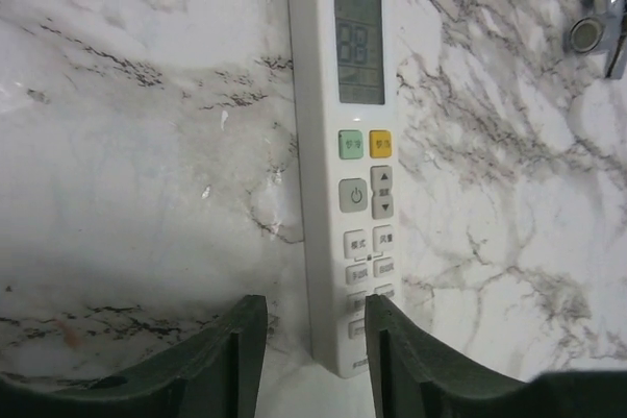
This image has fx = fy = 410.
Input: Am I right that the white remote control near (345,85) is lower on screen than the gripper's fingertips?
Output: No
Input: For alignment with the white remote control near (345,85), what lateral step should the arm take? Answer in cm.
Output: 1.2 cm to the right
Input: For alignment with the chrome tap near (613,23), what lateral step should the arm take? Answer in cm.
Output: 18.1 cm to the right
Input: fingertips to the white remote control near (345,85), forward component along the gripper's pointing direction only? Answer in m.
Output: Approx. 0.055 m
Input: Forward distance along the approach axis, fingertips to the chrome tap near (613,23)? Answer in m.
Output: Approx. 0.184 m
